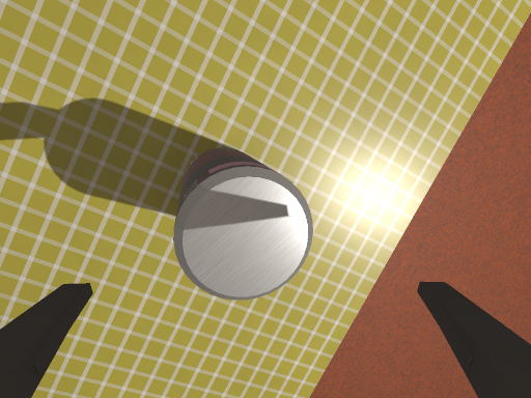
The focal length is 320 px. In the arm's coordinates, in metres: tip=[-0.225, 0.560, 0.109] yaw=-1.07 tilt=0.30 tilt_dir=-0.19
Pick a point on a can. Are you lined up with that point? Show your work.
Can: at (240, 226)
Going straight down, the gripper lands at: (240, 244)
Offset right in the image ≈ -0.001 m
Offset up in the image ≈ 0.009 m
Image right, in the arm's axes = (cos(yaw), sin(yaw)) = (cos(-1.07), sin(-1.07)) = (0.480, -0.877)
Image up, in the arm's axes = (-sin(yaw), cos(yaw)) = (0.877, 0.480)
Move = offset right × image right + offset up × image up = -0.001 × (0.480, -0.877) + 0.009 × (0.877, 0.480) = (0.007, 0.005) m
New position = tip + move = (-0.225, 0.560) + (0.007, 0.005) = (-0.218, 0.565) m
Distance to move = √(0.007² + 0.005²) = 0.009 m
Lined up (within 0.02 m)? 0.009 < 0.02, so yes
